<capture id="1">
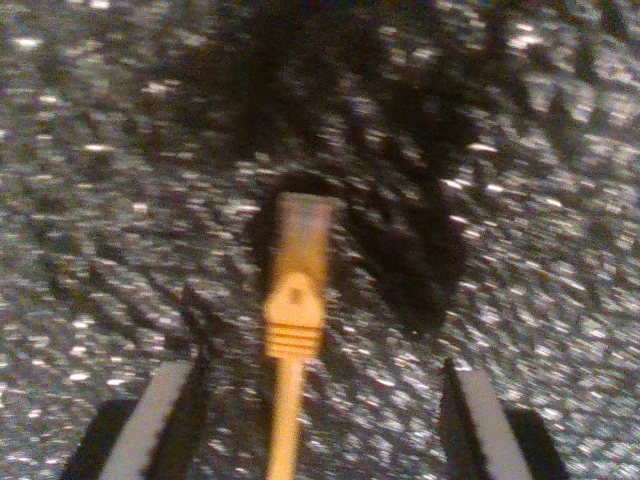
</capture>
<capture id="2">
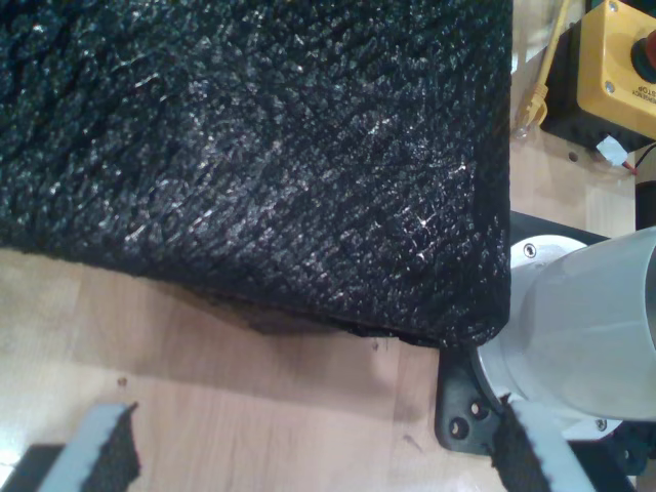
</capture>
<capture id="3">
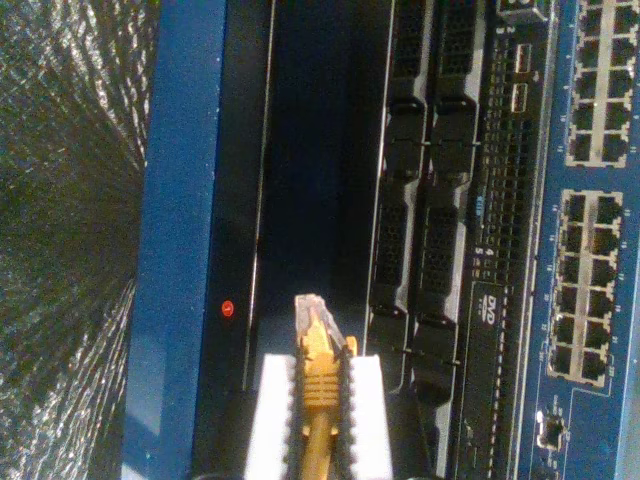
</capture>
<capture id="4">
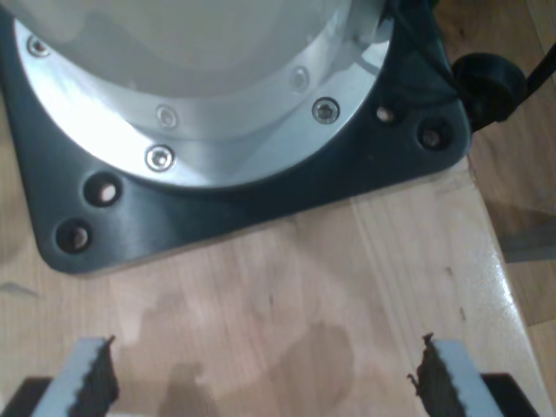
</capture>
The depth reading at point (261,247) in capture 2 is 23.1 cm.
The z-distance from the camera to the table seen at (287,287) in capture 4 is 17.5 cm.
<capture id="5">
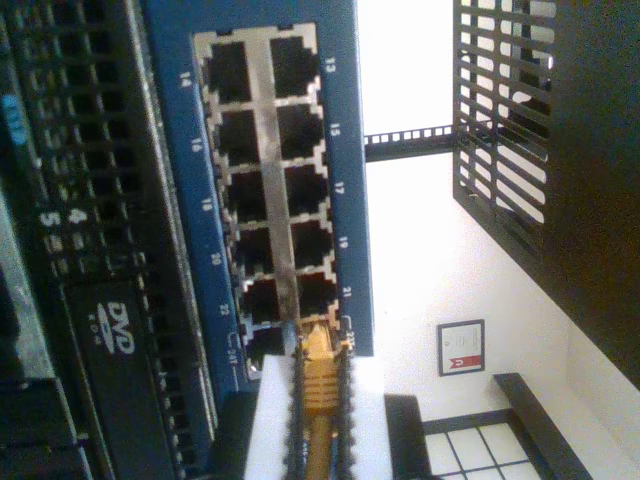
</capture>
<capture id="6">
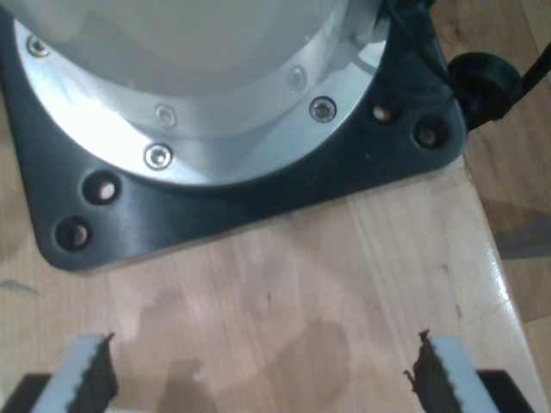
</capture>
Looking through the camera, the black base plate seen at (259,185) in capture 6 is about 17.3 cm away.
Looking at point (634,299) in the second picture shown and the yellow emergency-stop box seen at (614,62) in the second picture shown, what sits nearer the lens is point (634,299) in the second picture shown.
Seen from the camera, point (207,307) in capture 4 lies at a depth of 17.4 cm.
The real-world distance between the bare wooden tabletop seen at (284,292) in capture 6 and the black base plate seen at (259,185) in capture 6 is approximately 3.6 cm.
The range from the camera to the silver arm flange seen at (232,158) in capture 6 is 16.4 cm.
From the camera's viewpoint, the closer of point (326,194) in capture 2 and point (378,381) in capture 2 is point (326,194) in capture 2.
